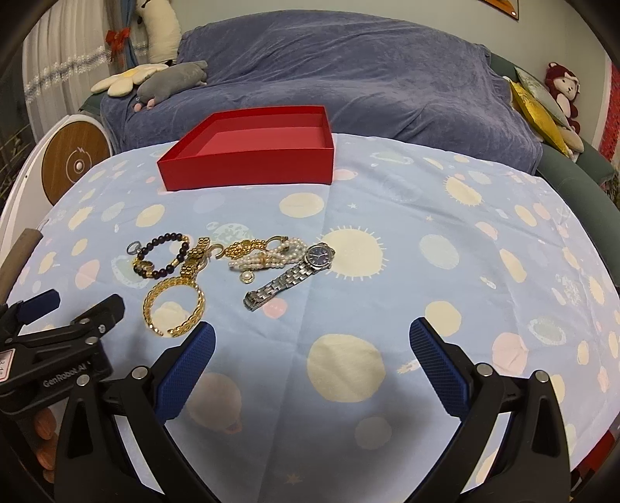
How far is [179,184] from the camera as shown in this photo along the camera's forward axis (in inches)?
11.34

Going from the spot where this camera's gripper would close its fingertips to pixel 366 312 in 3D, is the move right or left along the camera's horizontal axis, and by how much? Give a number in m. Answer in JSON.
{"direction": "right", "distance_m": 0.042}

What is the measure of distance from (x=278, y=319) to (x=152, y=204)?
251 millimetres

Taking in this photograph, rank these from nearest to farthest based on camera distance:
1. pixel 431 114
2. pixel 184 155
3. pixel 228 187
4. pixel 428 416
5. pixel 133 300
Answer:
pixel 428 416, pixel 133 300, pixel 228 187, pixel 184 155, pixel 431 114

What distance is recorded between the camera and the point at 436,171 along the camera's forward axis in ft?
1.088

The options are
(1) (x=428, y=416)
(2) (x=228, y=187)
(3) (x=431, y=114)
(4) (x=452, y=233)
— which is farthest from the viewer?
(3) (x=431, y=114)

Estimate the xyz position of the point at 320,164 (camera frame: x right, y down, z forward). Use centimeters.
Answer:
(1.3, -10.6, 27.6)

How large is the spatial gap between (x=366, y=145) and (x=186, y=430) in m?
0.445

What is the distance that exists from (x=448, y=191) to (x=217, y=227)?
30.8 cm

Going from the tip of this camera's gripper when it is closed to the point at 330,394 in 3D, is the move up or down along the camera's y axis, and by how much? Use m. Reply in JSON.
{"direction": "down", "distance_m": 0.057}

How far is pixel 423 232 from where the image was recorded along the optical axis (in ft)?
0.786

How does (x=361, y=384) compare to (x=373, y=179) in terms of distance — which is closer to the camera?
(x=361, y=384)

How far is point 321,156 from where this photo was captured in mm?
268

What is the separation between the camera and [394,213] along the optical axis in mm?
260

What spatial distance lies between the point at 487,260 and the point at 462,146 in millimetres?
799

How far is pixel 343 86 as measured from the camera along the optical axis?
0.806 m

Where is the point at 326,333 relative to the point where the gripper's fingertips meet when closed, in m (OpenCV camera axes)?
(0.011, 0.023, 0.036)

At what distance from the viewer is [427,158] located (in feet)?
1.219

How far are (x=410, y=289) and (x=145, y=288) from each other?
24.3cm

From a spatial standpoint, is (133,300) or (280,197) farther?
(280,197)

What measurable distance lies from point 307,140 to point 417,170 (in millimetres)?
201

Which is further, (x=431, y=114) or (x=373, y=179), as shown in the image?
(x=431, y=114)

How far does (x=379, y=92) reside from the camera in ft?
2.515

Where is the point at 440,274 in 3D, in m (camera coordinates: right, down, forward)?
(0.123, 0.021, 0.201)

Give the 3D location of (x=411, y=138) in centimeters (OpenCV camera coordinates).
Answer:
(38.4, -42.6, 77.2)

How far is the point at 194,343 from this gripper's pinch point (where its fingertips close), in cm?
6.5

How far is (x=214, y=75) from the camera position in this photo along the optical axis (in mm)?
1061
